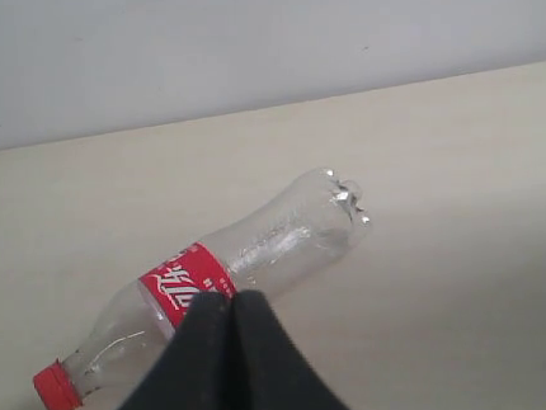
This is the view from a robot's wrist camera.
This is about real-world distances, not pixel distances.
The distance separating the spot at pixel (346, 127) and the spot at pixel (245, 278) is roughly 24.5 centimeters.
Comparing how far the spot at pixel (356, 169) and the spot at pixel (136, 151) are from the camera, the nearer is the spot at pixel (356, 169).
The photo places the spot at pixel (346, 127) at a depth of 60.9 centimeters.
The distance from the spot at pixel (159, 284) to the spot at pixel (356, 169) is 22.5 centimeters.
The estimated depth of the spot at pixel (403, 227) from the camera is 46.8 centimeters.
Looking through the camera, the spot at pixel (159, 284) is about 39.2 centimeters away.
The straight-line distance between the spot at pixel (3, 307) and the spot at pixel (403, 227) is 33.9 centimeters.
